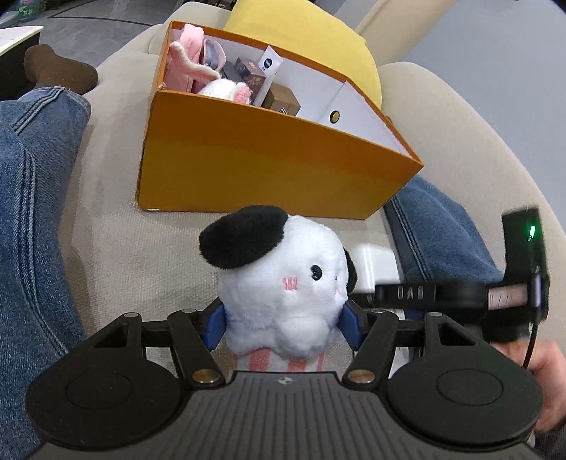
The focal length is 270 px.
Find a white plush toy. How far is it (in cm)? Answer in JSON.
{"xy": [283, 287], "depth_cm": 10.8}
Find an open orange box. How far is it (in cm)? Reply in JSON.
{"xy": [266, 167], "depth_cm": 20.6}
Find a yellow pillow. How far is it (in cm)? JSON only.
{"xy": [303, 38], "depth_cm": 43.1}
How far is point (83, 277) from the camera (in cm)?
15.7
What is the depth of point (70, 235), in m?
0.17
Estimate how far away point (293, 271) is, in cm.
10.9
